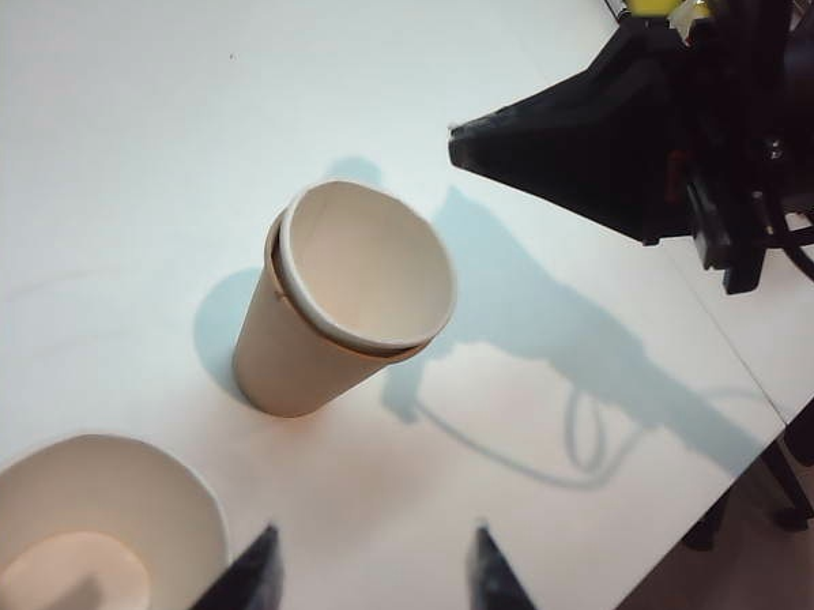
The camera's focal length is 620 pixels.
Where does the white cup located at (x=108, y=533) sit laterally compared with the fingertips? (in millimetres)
116 mm left
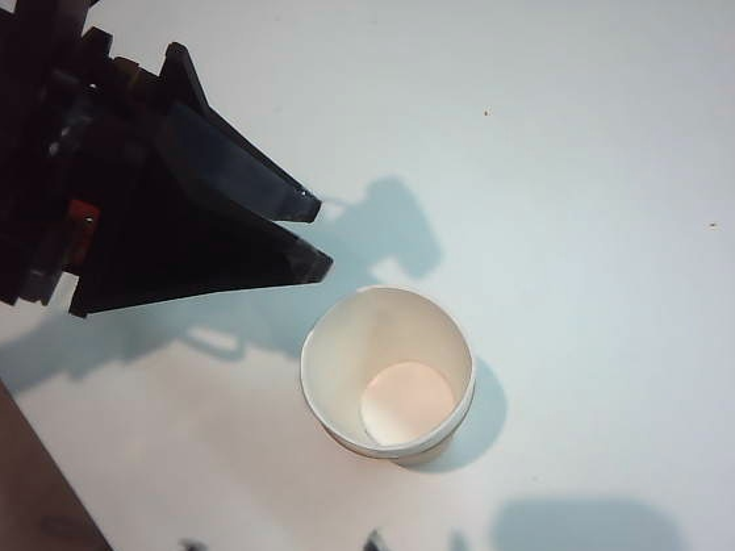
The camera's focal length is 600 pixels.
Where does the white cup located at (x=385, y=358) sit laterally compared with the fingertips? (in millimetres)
30 mm right
